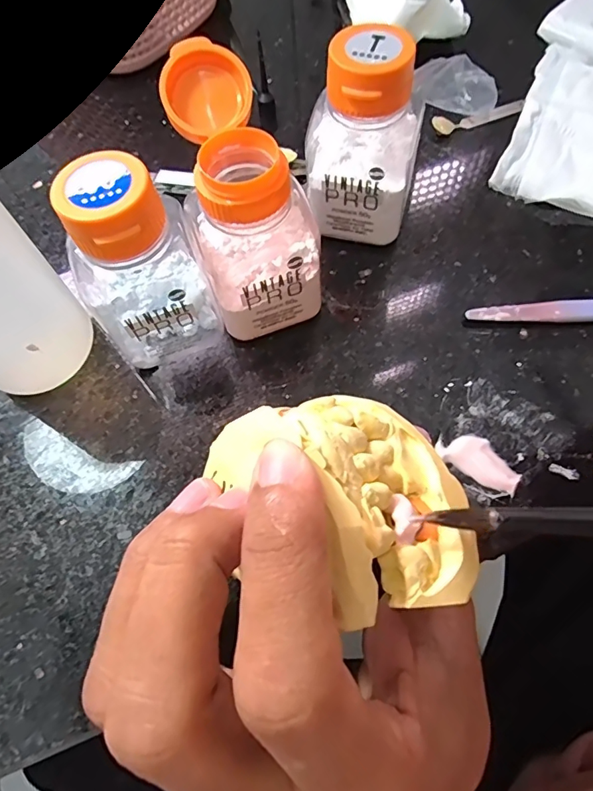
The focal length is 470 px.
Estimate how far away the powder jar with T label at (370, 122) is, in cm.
18.8
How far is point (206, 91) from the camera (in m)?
0.152
